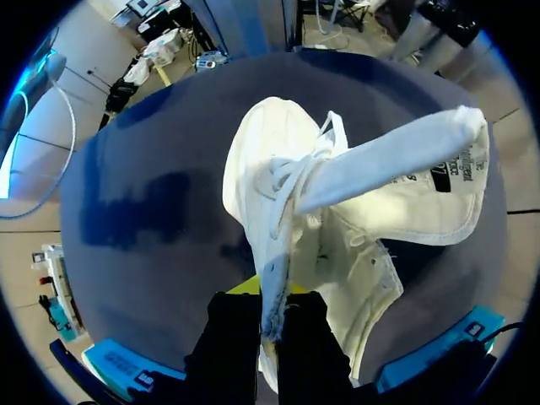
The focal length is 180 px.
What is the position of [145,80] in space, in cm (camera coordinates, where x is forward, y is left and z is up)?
(126.7, 139.0, 143.1)

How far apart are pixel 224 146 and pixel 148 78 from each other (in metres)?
2.127

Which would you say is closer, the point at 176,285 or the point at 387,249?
the point at 387,249

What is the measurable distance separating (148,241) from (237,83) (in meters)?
0.321

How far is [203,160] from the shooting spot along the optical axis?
0.254 meters

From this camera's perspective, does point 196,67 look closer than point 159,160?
No

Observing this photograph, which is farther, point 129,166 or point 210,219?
point 129,166

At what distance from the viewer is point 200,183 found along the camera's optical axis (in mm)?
252

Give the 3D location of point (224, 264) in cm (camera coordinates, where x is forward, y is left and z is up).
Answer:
(24.1, 6.2, -8.2)

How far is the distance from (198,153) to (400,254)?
0.349 metres

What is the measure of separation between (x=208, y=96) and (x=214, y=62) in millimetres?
778

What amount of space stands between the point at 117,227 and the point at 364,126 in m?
0.497

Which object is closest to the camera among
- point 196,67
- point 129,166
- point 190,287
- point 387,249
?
point 387,249

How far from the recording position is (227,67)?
0.855 ft

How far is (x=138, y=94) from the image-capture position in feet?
4.181

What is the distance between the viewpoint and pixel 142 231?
0.264 meters

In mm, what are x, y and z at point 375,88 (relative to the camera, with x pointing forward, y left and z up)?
(224, -194, 214)

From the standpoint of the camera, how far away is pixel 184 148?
26.0cm

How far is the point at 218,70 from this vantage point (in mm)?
263

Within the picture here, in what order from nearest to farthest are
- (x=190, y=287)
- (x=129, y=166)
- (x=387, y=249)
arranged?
(x=387, y=249), (x=190, y=287), (x=129, y=166)

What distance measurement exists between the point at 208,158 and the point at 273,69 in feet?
0.647

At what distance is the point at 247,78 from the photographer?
0.253 m

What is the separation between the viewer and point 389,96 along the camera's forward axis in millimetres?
221
